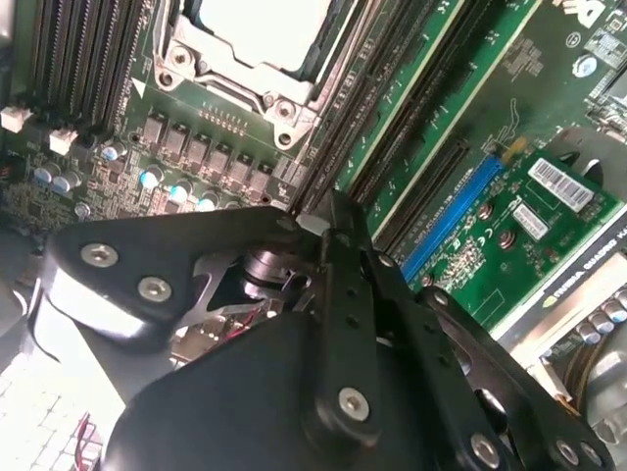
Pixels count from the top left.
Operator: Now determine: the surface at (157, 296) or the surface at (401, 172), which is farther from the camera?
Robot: the surface at (401, 172)
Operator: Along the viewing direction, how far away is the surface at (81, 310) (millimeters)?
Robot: 70 millimeters
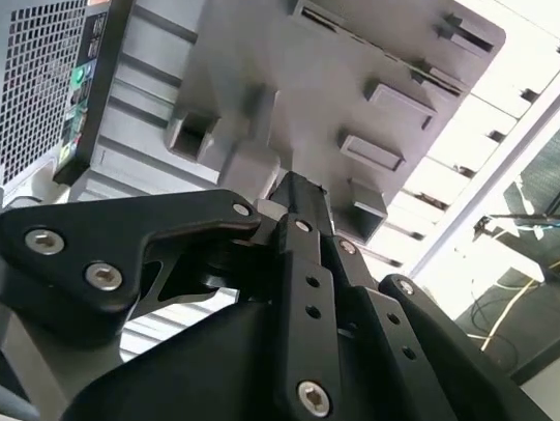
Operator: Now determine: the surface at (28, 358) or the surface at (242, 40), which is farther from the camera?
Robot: the surface at (242, 40)
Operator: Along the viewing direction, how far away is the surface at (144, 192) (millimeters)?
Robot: 399 millimeters
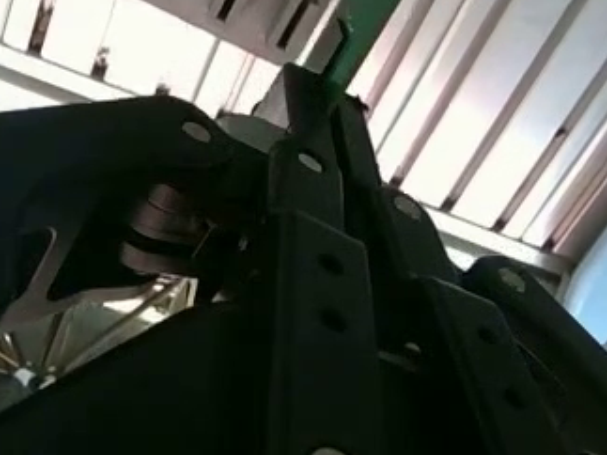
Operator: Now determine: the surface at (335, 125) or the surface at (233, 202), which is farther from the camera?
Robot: the surface at (335, 125)
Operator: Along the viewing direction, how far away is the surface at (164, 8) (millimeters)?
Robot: 403 millimeters
